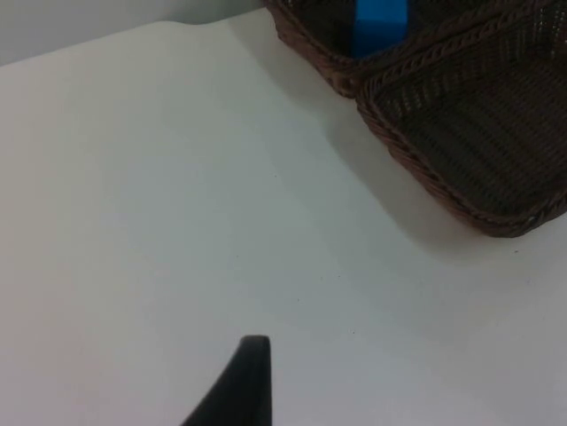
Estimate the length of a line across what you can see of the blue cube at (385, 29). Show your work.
Real span ≈ 5.2 cm
Edges: (353, 29), (407, 29)
Span in pixels = 407 − 353 = 54 px
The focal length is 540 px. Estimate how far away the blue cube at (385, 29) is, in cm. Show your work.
Distance from the camera = focal length × real span ÷ span in pixels = 540 × 5.2 ÷ 54 = 52.0 cm
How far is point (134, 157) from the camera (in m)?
0.527
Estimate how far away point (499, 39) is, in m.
0.531
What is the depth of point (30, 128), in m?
0.548
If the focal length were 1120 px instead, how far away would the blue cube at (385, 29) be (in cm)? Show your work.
Distance from the camera = focal length × real span ÷ span in pixels = 1120 × 5.2 ÷ 54 = 107.9 cm
